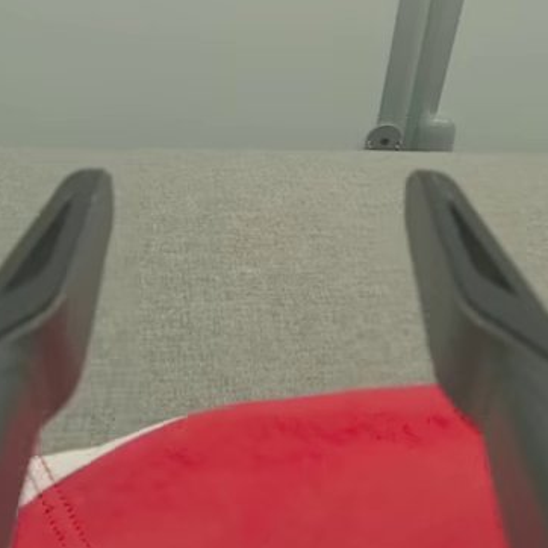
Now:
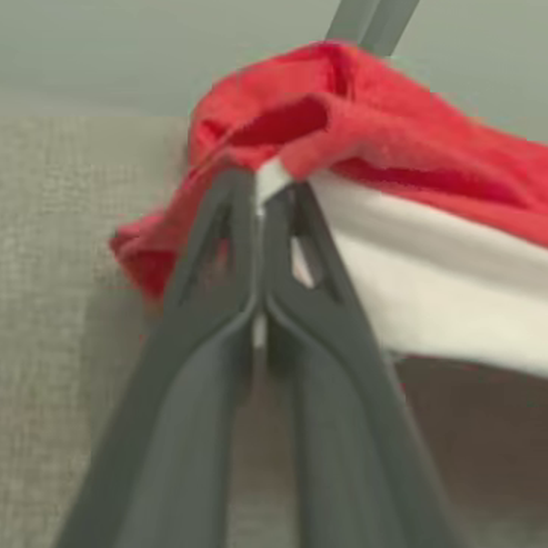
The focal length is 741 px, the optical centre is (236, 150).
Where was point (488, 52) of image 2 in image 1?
[518, 90]
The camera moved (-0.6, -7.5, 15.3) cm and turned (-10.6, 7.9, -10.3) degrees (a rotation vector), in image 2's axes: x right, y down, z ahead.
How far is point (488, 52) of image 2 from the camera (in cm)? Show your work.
Match in image 1: (518, 90)
Lens distortion: small
Corrected for the turn = (518, 90) rotated by (10.6, -7.9, 10.3) degrees = (430, -3)
Shift in x = 430 - 488 = -58 px
Pixels from centre = 430 - 236 = 194 px
Depth = (focal length · move right - pixels from centre · move ahead) / shift = (741 · (-0.6) - 194 · 15.3) / (-58) = (-444.6 - 2968.2) / (-58) = -3412.8 / (-58) = 58.8 cm
